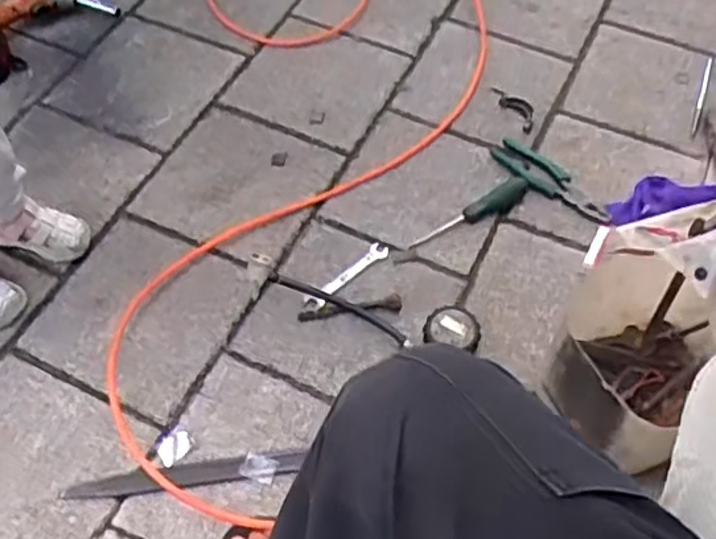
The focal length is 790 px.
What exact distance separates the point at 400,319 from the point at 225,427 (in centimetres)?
26.6

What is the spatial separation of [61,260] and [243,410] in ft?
1.073

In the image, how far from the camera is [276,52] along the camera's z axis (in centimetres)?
128.0

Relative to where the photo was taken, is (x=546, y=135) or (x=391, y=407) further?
(x=546, y=135)

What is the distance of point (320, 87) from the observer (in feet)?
4.064

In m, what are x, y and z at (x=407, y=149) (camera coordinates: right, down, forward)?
(0.077, -0.185, 1.222)

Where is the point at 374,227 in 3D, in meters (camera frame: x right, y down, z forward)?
(0.023, -0.059, 1.122)

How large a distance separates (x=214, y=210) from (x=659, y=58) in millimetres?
797

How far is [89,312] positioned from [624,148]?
2.757ft

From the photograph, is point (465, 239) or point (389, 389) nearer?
point (389, 389)

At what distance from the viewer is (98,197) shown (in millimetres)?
1118

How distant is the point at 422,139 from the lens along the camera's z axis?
121.9 centimetres

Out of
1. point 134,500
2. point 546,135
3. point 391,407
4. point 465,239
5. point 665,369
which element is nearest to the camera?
point 391,407

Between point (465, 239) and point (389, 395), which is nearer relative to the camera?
point (389, 395)

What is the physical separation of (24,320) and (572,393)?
2.251 ft

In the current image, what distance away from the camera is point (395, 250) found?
1.107 meters

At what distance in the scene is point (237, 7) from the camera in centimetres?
132.2

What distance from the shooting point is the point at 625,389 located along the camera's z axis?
0.976 metres

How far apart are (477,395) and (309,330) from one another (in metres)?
0.600

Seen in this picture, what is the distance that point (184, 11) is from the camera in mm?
1301

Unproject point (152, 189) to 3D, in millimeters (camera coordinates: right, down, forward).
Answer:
(-298, -116, 1138)

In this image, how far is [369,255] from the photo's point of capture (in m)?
1.095

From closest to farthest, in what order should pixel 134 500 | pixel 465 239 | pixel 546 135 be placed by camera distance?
pixel 134 500 → pixel 465 239 → pixel 546 135
